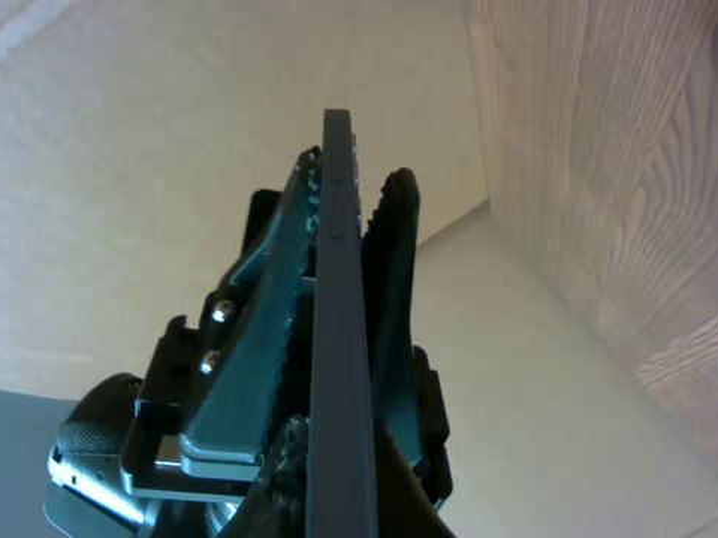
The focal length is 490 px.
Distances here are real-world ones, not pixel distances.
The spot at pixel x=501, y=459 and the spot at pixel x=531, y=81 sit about 61.3 cm from each other.
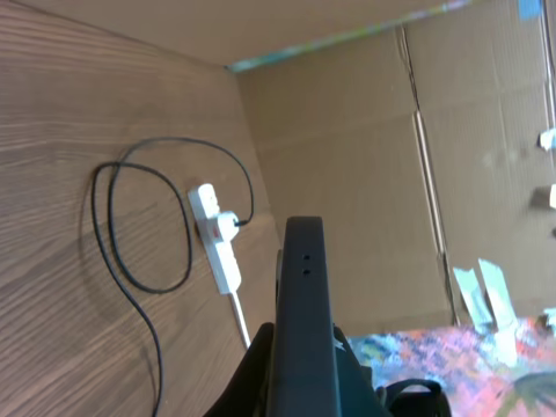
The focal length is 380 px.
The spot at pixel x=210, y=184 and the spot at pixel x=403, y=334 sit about 70.8 cm from each other.
